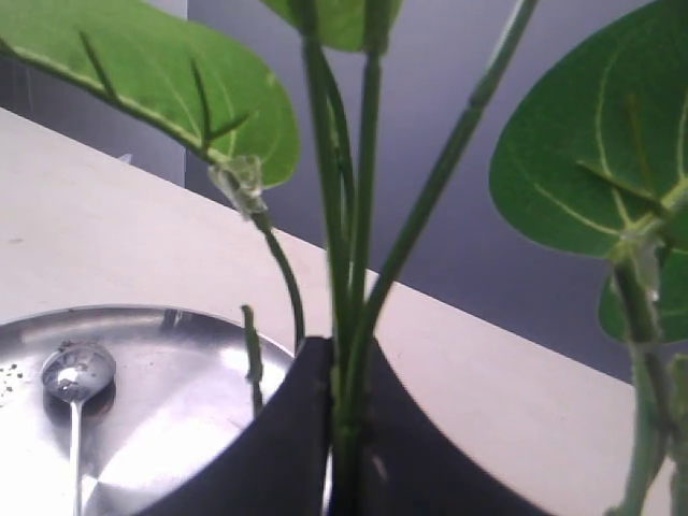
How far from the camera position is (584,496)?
289mm

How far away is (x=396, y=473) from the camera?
0.068 meters

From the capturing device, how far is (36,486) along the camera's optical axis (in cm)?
24.2

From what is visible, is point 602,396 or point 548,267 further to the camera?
point 548,267

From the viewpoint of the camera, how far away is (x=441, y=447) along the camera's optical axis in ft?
0.248

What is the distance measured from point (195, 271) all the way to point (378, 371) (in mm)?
334

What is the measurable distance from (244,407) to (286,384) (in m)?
0.221

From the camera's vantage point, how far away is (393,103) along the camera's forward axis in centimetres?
73.1

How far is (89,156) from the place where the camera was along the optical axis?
56.3 cm

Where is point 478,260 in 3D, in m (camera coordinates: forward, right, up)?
(0.751, 0.193, -0.034)

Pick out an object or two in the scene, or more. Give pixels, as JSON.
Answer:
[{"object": "bundled green stems", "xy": [346, 321]}]

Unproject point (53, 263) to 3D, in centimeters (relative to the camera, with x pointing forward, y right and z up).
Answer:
(39.1, -21.2, -2.0)

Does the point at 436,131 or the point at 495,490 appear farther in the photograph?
the point at 436,131

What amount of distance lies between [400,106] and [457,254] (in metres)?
0.224

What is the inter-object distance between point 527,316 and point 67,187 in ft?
1.916

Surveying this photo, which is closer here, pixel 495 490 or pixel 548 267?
pixel 495 490

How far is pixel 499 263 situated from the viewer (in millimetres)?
737

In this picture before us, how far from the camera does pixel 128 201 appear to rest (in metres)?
0.491
